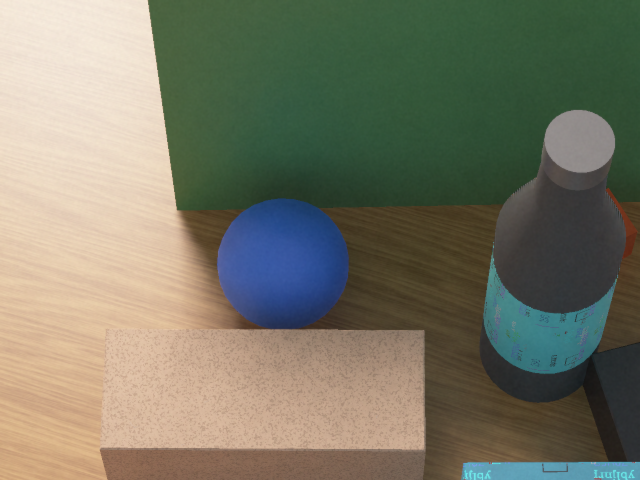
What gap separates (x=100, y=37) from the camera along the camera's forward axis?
51.05 inches

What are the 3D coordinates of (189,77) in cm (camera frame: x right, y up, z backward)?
(-6.2, 7.7, -112.1)

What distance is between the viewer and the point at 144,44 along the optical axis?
1295 mm

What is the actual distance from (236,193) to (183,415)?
0.491 feet

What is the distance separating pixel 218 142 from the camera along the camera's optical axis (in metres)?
1.182

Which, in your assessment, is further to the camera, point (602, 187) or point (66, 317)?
point (66, 317)

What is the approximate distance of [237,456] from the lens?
3.721 ft

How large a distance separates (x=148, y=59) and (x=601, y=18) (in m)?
0.307

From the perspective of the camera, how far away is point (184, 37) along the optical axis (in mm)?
1087

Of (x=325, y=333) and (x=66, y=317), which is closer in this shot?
(x=325, y=333)

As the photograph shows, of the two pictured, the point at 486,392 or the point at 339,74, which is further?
the point at 486,392

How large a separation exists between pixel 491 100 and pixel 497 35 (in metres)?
0.063

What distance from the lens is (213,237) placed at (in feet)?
4.086

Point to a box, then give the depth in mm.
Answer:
(263,404), 1135 mm

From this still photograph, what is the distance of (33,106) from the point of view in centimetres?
127.9

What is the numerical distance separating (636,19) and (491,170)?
161 mm

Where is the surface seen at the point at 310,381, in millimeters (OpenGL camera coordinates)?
(-5, -68, -1140)

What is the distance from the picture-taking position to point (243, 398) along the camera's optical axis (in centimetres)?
113.7
